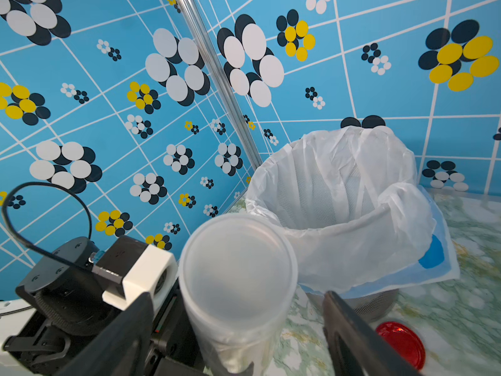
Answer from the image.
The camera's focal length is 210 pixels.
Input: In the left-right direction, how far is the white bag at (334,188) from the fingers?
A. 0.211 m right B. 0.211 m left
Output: A. 0.211 m right
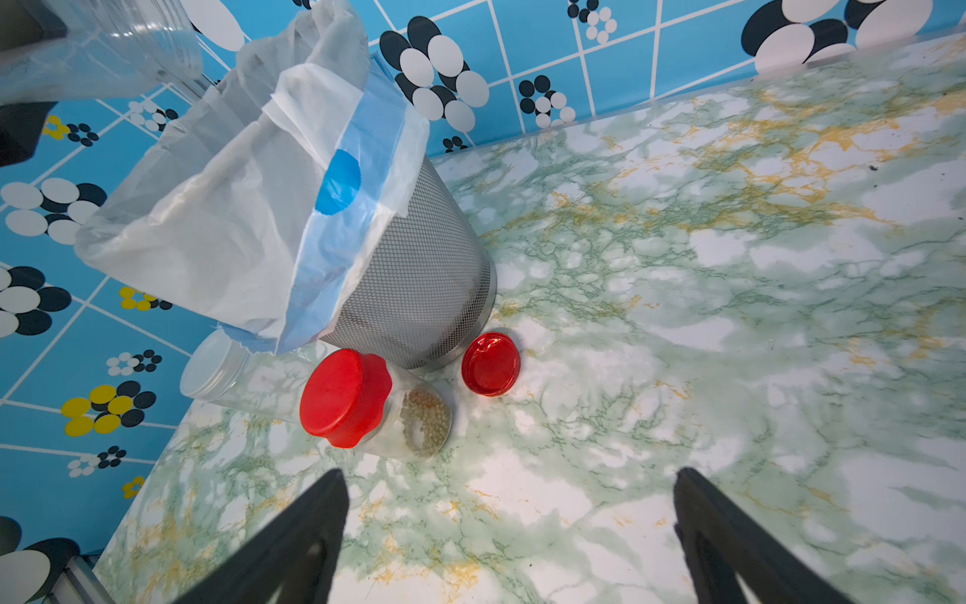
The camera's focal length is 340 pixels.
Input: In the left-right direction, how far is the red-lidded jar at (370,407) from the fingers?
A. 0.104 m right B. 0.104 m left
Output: B. 0.104 m left
